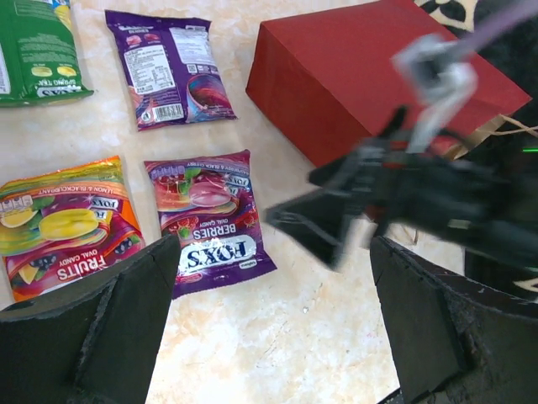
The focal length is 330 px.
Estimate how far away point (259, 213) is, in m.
0.46
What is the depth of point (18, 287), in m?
0.31
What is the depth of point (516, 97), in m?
0.46
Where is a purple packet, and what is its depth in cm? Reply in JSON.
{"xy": [176, 88], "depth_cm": 41.5}
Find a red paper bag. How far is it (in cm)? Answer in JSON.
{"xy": [325, 83], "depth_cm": 36.9}
